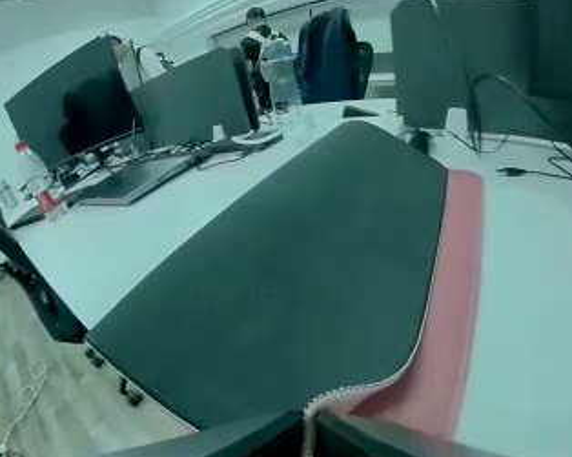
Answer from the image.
Q: what is distance between the spot at pixel <452, 217> and the spot at pixel <394, 341>
(in centimetres) Round it.
A: 16 centimetres
Q: what is distance between the spot at pixel <356, 60> and the spot at pixel <266, 341>
(in centimetres) Round it.
A: 147 centimetres
Q: what is distance between the spot at pixel <434, 75> and the spot at pixel <66, 148>
(in centimetres) Round it.
A: 124 centimetres
Q: Depth ordering question: the spot at pixel <235, 410> in front of the spot at pixel <434, 75> relative to the camera? (yes/no)
A: yes
